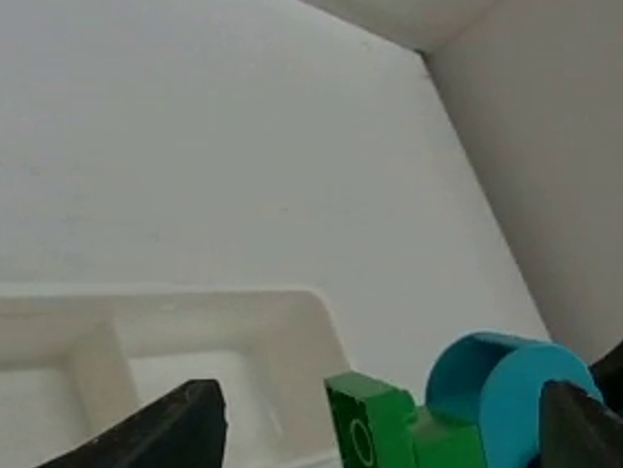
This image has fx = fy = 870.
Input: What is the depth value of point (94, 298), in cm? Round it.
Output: I'd say 38 centimeters.
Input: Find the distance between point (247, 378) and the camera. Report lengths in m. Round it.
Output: 0.50 meters.
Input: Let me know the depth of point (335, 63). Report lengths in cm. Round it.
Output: It's 81 centimeters away.
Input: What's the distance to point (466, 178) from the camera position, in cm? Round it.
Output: Somewhere near 88 centimeters.
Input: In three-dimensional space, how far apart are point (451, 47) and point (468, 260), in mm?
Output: I get 322 millimeters.
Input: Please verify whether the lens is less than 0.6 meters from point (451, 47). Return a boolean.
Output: False
